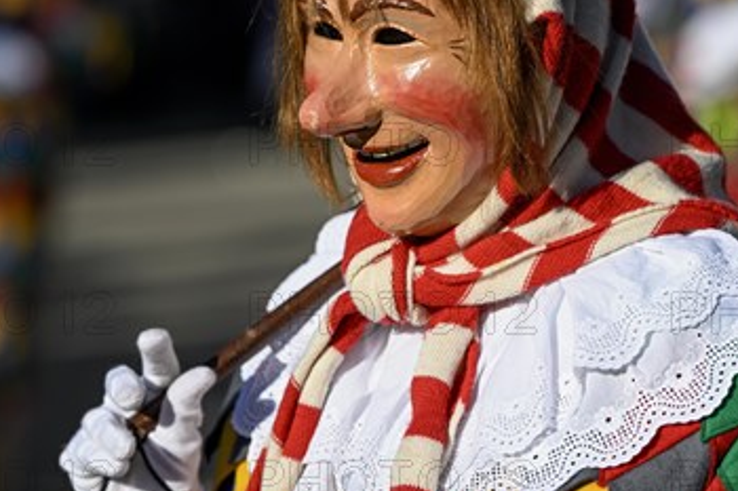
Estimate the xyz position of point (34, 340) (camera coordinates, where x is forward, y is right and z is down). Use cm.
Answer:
(681, -106, 30)

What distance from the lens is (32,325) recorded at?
6.60 m

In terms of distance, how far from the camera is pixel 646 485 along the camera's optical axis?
186cm

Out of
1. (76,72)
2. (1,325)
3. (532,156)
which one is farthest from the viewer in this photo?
(76,72)

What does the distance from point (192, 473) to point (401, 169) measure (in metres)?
0.44

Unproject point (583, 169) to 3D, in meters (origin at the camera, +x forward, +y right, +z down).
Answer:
(2.04, 0.21, -0.07)

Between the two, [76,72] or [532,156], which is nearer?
[532,156]

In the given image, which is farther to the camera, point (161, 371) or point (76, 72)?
point (76, 72)

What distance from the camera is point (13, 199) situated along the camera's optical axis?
627 centimetres

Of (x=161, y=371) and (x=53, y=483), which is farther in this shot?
(x=53, y=483)

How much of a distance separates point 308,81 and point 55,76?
4894 mm

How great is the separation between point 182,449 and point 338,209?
0.36m

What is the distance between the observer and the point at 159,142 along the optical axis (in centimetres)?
1430

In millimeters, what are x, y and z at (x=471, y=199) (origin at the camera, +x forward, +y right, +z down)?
(2044, 98, -44)

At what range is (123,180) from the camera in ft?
42.1

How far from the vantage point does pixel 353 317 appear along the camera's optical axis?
7.14ft

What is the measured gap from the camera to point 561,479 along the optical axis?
6.21ft

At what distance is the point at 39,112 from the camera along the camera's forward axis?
6.35 meters

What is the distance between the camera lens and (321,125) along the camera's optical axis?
2.02 meters

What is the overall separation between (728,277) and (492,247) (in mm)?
225

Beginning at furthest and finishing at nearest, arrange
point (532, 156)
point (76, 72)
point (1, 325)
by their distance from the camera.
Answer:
point (76, 72) > point (1, 325) > point (532, 156)

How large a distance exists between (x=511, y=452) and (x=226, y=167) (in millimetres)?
11594

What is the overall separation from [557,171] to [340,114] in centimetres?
21
